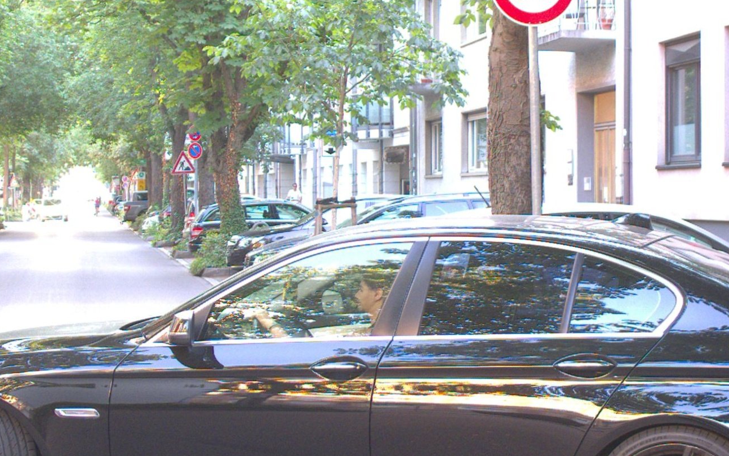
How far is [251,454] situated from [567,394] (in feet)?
4.17

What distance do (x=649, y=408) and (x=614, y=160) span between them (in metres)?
28.3

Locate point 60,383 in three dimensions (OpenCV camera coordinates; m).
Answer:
(-1.25, 0.64, 7.92)

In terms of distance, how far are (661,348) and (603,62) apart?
27890mm

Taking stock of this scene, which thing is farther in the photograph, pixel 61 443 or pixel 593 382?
pixel 61 443

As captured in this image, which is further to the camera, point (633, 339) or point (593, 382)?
point (633, 339)

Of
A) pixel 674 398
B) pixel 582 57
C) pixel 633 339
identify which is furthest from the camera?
pixel 582 57

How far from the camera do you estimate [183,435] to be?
25.5ft

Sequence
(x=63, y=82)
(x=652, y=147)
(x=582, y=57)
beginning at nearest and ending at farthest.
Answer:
(x=652, y=147) → (x=582, y=57) → (x=63, y=82)

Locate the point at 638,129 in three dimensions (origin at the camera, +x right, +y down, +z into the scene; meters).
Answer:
(4.55, -1.63, 32.24)

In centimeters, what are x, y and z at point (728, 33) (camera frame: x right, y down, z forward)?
(518, -275, 2757)

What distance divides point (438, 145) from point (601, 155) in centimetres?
1663

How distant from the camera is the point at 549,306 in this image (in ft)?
25.0

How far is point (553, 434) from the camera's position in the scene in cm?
727

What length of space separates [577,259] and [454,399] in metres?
0.73

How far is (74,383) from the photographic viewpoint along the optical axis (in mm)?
7897

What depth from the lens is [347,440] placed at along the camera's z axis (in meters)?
7.59

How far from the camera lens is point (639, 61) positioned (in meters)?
32.2

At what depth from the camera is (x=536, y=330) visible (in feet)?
29.7

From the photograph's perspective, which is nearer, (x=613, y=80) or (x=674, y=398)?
(x=674, y=398)

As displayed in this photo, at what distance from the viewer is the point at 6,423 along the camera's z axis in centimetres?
808

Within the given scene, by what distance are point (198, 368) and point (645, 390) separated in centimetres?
180

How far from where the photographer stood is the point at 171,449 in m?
7.76
